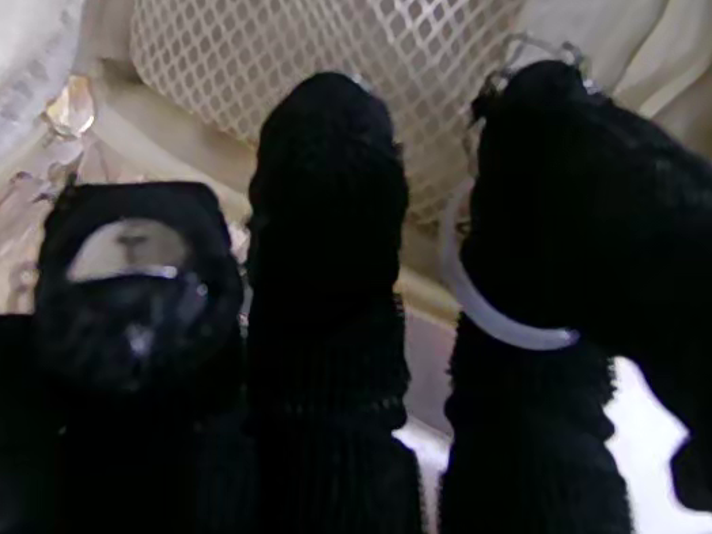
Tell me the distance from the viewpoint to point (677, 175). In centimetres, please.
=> 7.7 centimetres
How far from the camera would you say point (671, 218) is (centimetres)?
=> 7.4 centimetres
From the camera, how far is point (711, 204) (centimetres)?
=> 7.4 centimetres
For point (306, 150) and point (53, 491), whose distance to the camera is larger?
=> point (306, 150)
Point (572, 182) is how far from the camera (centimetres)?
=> 8.4 centimetres
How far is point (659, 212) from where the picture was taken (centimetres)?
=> 7.5 centimetres
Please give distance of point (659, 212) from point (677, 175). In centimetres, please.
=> 0.5 centimetres
